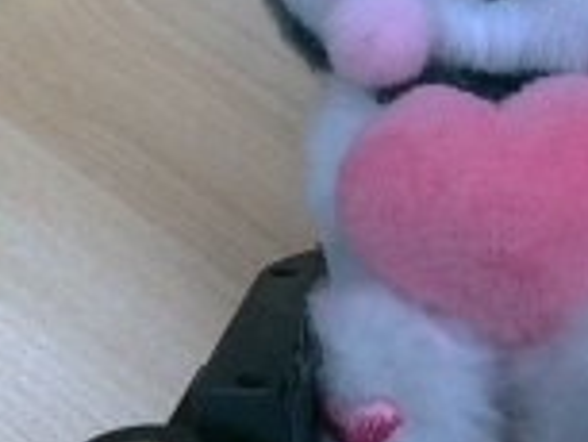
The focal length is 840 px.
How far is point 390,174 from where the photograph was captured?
6.3 cm

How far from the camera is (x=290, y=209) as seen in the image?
0.166 m

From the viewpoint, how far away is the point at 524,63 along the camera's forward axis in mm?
66

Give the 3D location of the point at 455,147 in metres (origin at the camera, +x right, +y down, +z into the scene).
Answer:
(0.012, -0.005, 0.061)

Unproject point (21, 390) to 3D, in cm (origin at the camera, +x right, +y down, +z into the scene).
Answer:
(-5.0, 3.2, 16.6)

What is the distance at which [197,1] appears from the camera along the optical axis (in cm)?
18.0

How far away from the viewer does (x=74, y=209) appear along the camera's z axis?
0.173m

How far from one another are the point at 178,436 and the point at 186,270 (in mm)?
93

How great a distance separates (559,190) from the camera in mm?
58

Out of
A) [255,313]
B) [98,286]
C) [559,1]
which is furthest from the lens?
[98,286]

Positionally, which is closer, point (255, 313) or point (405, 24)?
point (405, 24)

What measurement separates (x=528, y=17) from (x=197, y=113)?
0.115m

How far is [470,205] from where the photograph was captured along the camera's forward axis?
5.9 cm

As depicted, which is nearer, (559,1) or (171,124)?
(559,1)

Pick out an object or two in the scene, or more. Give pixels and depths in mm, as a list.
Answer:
- small plush toy (520, 155): 59 mm

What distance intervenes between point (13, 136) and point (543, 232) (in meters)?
0.142

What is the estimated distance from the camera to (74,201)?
6.84 inches
